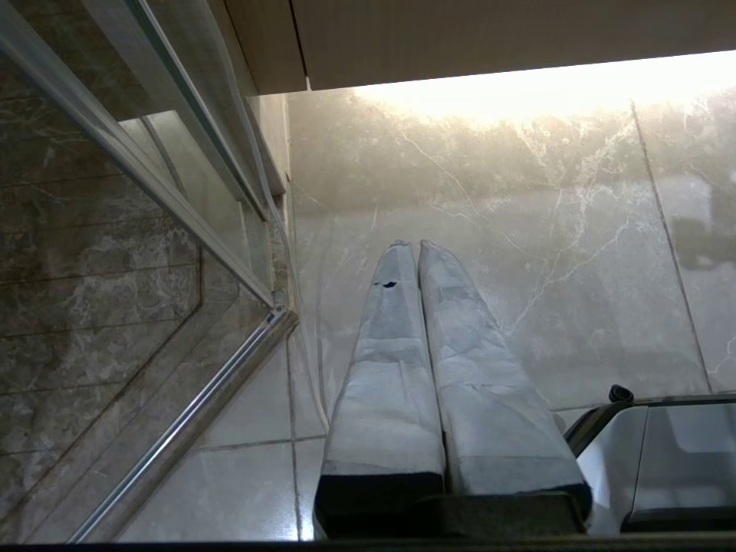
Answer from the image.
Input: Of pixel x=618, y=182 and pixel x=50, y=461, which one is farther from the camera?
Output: pixel x=618, y=182
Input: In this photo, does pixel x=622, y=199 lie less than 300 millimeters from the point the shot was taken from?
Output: no
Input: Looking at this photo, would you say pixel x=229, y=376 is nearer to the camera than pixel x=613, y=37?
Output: no
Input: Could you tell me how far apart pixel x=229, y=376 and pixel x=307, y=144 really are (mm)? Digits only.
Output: 216
